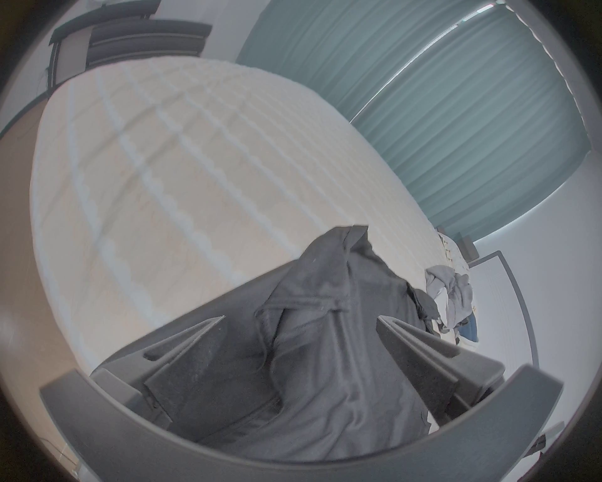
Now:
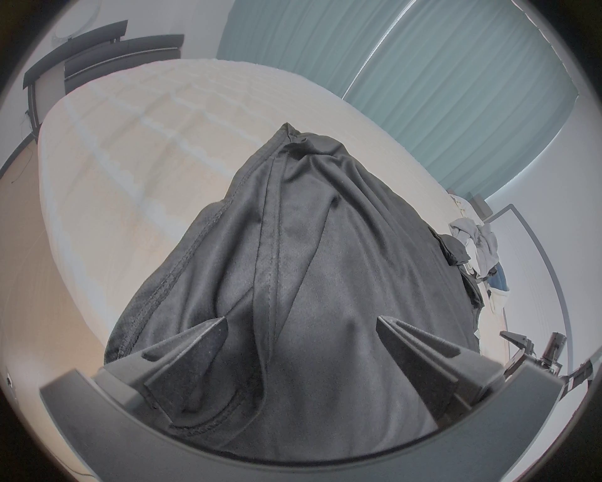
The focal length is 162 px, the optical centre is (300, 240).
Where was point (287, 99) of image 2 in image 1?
[280, 121]
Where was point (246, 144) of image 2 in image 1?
[206, 180]
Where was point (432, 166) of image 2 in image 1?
[426, 202]
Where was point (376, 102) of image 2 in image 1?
[382, 130]
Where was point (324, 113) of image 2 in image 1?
[318, 139]
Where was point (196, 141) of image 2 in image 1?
[158, 173]
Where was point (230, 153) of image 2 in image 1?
[186, 192]
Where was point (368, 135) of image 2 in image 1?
[360, 167]
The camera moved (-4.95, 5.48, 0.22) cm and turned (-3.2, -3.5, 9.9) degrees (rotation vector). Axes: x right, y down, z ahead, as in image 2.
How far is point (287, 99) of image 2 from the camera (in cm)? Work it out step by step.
Match in image 1: (280, 121)
Lens distortion: too large to triangulate
Depth ≈ 33.9 cm
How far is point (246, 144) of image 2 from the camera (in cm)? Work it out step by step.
Match in image 1: (206, 180)
Lens distortion: too large to triangulate
Depth ≈ 17.7 cm
